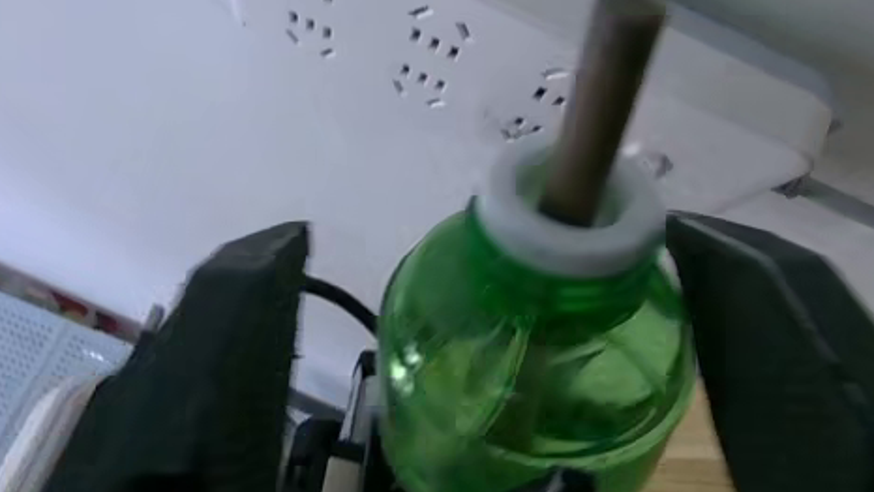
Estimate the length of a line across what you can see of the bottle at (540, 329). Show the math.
Physical span ≈ 4.2 cm
Endpoints: (379, 320), (690, 338)
Span in the image = √((690 - 379)² + (338 - 320)²) = 312 px
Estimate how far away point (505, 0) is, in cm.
21.1
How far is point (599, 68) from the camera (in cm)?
7.2
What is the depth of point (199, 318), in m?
0.074
